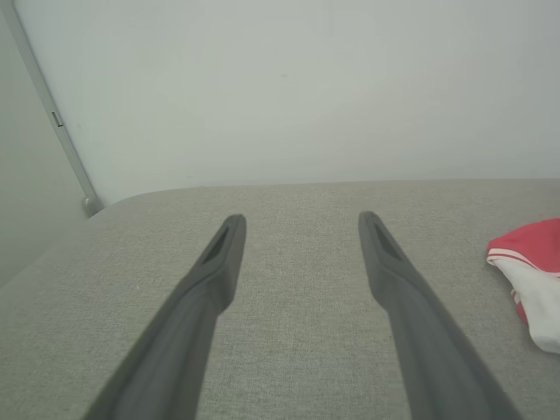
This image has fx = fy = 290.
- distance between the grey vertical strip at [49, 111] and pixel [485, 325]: 89.9 centimetres
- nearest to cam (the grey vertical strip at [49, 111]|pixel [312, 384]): Pixel [312, 384]
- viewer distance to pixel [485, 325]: 20.3 centimetres
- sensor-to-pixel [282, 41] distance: 55.7 centimetres
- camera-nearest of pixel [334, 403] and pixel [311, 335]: Pixel [334, 403]
